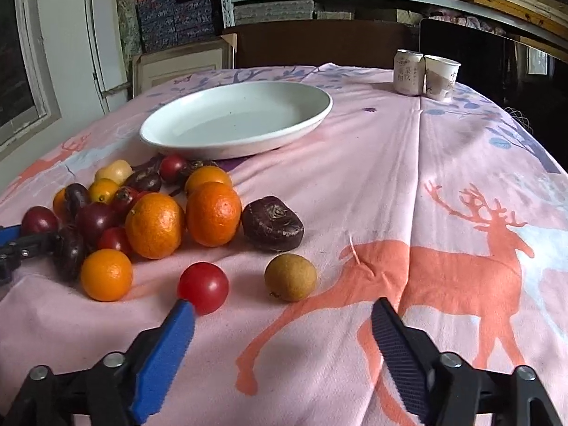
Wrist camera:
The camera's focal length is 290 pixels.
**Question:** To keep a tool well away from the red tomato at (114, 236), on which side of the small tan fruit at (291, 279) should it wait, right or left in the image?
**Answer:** right

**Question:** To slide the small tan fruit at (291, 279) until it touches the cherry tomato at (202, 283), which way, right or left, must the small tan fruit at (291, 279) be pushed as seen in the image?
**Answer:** left

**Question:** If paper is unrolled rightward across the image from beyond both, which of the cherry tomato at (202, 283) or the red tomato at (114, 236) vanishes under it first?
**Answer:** the red tomato

